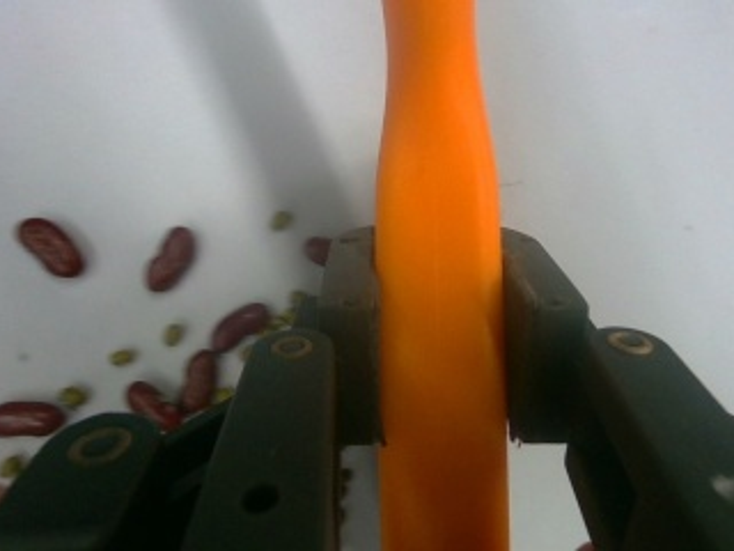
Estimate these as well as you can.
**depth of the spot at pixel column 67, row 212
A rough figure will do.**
5 in

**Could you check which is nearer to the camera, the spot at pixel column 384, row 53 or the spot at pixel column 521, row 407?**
the spot at pixel column 521, row 407

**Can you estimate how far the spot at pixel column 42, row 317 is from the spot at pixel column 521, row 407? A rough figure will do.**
4 in

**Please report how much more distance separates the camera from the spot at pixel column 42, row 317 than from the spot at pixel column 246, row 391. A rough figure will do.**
2 in

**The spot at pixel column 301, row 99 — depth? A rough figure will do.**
5 in

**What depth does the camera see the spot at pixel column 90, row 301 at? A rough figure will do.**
5 in

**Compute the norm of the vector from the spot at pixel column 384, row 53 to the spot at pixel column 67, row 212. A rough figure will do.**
4 in

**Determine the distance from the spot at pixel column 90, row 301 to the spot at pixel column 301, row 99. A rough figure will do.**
3 in

